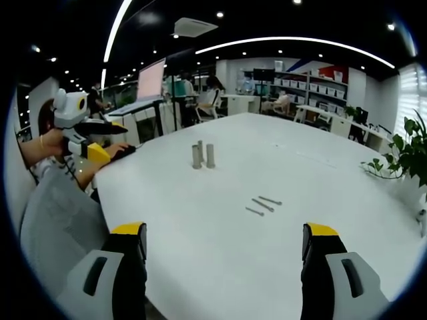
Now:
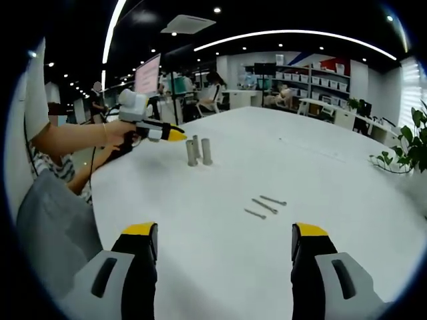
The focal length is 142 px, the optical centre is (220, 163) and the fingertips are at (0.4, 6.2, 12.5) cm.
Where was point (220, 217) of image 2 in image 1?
[224, 214]
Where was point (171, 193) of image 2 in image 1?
[177, 193]
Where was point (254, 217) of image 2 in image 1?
[254, 215]
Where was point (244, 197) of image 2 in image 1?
[244, 197]
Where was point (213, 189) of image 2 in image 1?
[217, 190]
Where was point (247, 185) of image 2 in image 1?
[247, 186]
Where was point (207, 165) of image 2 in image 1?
[211, 168]
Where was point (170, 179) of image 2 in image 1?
[176, 179]
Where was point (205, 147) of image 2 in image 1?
[209, 152]
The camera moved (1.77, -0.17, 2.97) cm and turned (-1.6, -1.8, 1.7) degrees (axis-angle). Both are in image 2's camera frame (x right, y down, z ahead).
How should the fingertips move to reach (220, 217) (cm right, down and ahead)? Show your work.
Same point in image 1: (224, 214)
Lens distortion: small
With the camera's turn undone = (224, 214) rotated by (1.6, 1.8, -1.7) degrees = (230, 209)
Parallax in x = 230 - 220 = 10 px
Pixels from centre = 230 - 220 = 10 px
Depth = (focal length * move right - pixels from centre * move ahead) / parallax = (142 * 1.77 - 10 * 2.97) / 10 = (251.34 - 29.7) / 10 = 221.64 / 10 = 22.2 cm
Right of the camera: about 0.1 cm
Down from the camera: about 9.0 cm
From the fingertips = (right, down, depth) - fingertips = (0.1, 9.0, 22.2) - (0.4, 6.2, 12.5) = (-0.3, 2.8, 9.7) cm
If I closed now, would that point be between the fingertips? no
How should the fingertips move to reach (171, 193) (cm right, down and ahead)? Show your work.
Same point in image 1: (177, 193)
Lens distortion: too large to triangulate
Depth by eye: about 26.9 cm
Right of the camera: about -9.9 cm
Down from the camera: about 6.1 cm
From the fingertips = (right, down, depth) - fingertips = (-9.9, 6.1, 26.9) - (0.4, 6.2, 12.5) = (-10.3, -0.1, 14.4) cm
If I closed now, would that point be between the fingertips? no
